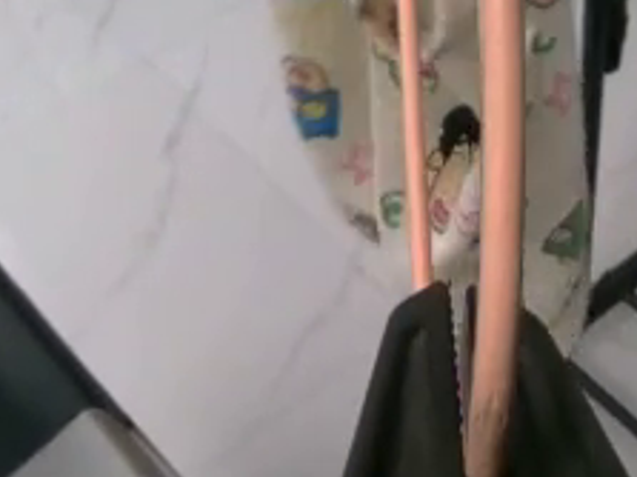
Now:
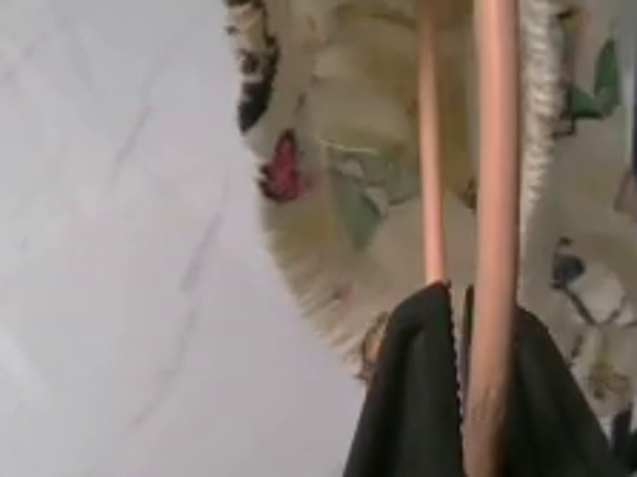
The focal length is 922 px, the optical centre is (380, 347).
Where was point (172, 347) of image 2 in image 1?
[155, 211]
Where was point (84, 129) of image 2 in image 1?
[60, 0]
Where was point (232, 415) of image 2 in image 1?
[214, 275]
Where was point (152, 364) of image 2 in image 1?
[136, 227]
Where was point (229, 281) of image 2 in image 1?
[209, 148]
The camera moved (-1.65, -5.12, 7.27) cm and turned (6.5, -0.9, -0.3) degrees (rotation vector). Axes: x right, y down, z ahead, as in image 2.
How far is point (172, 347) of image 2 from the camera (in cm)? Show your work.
In image 1: (155, 211)
Lens distortion: small
Without the rotation = (155, 211) rotated by (-6.5, 0.9, 0.3) degrees = (173, 316)
Shift in y = 316 − 347 = -31 px
Pixels from centre = 316 − 347 = -31 px
Depth = (focal length × move down − pixels from centre × move ahead) / shift = (922 × (-5.12) − (-31) × 7.27) / (-31) = (-4720.64 − (-225.37)) / (-31) = -4495.27 / (-31) = 145.0 cm
